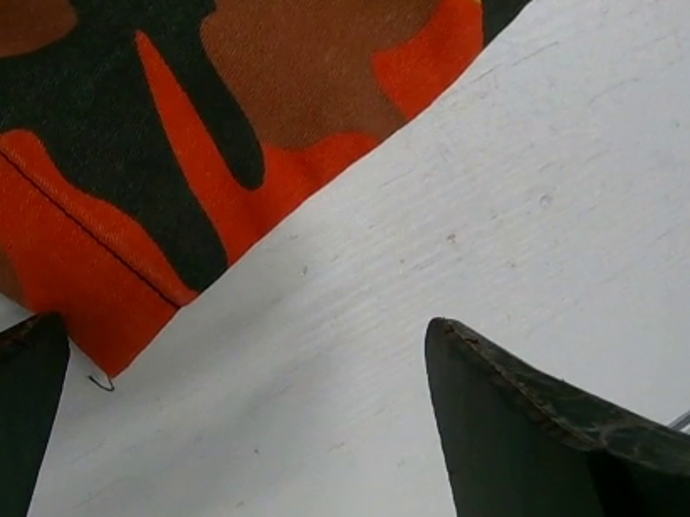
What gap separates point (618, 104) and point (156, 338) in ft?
0.504

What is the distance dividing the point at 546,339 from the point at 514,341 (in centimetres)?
1.5

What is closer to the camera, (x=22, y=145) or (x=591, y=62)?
(x=22, y=145)

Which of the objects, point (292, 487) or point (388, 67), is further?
point (292, 487)

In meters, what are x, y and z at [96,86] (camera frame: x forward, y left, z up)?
(0.130, 0.051, 0.035)

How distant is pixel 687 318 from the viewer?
0.269m

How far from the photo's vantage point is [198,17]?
13.6 centimetres

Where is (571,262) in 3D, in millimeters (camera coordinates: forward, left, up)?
(225, -73, -1)

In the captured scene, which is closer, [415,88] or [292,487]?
[415,88]

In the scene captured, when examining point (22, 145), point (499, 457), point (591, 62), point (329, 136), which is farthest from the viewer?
point (591, 62)

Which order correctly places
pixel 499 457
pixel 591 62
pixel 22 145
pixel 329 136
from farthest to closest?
pixel 591 62
pixel 329 136
pixel 22 145
pixel 499 457

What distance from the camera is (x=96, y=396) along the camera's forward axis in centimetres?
15.9

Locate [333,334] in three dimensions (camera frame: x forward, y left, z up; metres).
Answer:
(0.188, 0.004, -0.022)

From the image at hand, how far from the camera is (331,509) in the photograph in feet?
0.698

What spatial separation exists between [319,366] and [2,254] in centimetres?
9.3

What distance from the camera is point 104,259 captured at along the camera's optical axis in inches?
5.65

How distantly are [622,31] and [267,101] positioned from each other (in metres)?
0.113

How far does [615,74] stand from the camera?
0.671ft

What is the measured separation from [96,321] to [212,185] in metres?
0.042

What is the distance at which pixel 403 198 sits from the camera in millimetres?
183

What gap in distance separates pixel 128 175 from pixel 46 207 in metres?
0.019

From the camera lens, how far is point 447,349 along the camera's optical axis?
0.449ft

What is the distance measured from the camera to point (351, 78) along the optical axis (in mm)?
158
